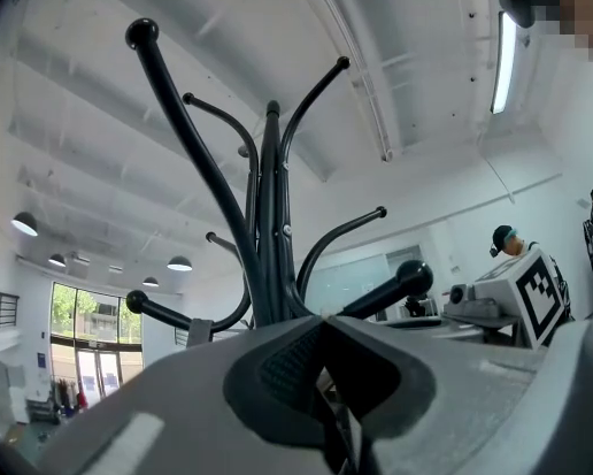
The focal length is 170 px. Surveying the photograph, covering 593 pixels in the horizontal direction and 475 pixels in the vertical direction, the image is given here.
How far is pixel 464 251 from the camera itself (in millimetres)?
1877

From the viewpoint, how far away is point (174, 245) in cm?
433.8

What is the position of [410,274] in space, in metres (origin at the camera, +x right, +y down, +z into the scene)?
(0.063, 0.021, 0.083)

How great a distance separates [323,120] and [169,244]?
469.6 cm

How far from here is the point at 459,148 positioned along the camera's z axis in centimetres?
186.4

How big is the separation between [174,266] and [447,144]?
5.468 meters

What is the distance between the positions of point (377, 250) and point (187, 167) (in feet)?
14.659

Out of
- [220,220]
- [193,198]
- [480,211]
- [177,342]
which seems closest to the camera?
[480,211]

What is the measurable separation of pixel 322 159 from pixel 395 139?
49.74 inches

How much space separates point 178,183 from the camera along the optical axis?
2908mm

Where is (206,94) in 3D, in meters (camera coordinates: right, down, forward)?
(-1.149, -1.694, 1.652)

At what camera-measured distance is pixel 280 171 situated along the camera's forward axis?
211 mm

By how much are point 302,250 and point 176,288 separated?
5.148 m

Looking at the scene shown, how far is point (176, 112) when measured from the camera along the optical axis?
85 mm

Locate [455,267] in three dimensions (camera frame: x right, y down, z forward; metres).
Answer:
(2.476, 0.505, 2.051)

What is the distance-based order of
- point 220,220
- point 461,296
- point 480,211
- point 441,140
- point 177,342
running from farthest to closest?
point 177,342, point 220,220, point 441,140, point 480,211, point 461,296

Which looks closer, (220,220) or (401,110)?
(401,110)

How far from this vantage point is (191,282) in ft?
17.528

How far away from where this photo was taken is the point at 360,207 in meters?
2.672

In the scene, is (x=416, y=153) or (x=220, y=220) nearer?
(x=416, y=153)

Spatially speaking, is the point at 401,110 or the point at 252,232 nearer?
the point at 252,232

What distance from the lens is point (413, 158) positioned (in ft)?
7.627

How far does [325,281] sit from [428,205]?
326.6 centimetres
